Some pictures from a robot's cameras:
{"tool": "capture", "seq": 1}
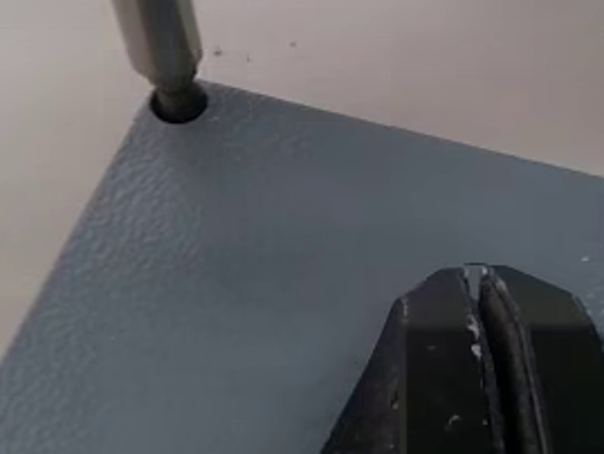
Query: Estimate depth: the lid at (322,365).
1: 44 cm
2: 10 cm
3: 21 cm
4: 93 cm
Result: 2
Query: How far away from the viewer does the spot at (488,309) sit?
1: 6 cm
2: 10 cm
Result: 2
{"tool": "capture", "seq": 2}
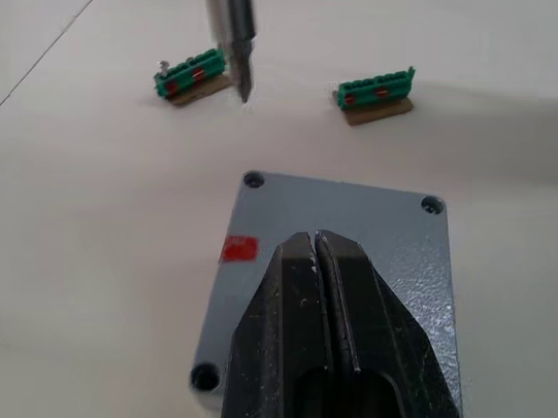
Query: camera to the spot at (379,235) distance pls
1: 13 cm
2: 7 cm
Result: 1
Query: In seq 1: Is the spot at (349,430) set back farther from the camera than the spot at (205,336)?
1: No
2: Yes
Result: 1
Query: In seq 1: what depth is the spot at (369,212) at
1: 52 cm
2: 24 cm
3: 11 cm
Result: 3
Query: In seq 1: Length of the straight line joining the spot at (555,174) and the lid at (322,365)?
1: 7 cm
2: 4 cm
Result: 2
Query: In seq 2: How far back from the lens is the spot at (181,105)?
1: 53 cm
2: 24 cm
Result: 2
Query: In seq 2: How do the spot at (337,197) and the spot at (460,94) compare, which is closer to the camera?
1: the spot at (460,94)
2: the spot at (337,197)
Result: 2
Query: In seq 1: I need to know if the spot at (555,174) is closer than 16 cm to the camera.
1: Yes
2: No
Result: 1
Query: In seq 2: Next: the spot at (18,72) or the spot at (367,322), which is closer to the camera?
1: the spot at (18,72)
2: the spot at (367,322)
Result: 2
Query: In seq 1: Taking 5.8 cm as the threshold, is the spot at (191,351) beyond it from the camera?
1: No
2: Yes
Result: 2
